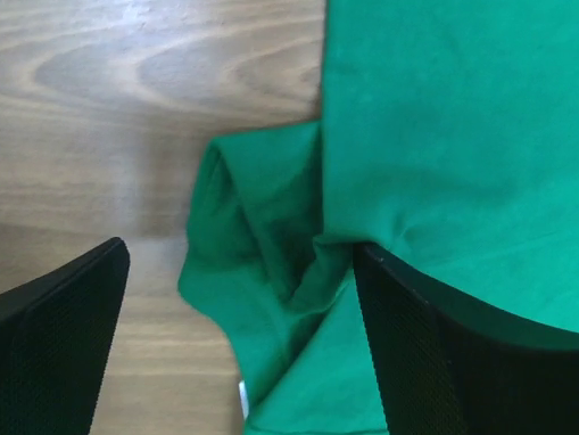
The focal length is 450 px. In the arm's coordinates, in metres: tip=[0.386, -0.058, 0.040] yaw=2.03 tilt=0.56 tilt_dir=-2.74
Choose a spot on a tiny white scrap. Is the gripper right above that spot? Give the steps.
Tiny white scrap: at (242, 397)
Where the gripper would land: (239, 217)
Offset right in the image ≈ 0.000 m
Offset up in the image ≈ -0.091 m
Image right, in the arm's axes = (cos(yaw), sin(yaw)) = (cos(2.03), sin(2.03)) = (-0.443, 0.896)
Image up, in the arm's axes = (-sin(yaw), cos(yaw)) = (-0.896, -0.443)
Move = offset right * image right + offset up * image up = 0.000 * (-0.443, 0.896) + (-0.091) * (-0.896, -0.443) = (0.082, 0.040) m
Goal = tip + move = (0.386, -0.058) + (0.082, 0.040) = (0.468, -0.018) m
Distance to move = sqrt(0.082^2 + 0.040^2) = 0.091 m
Lined up (within 0.02 m)? 0.091 >= 0.02, so no
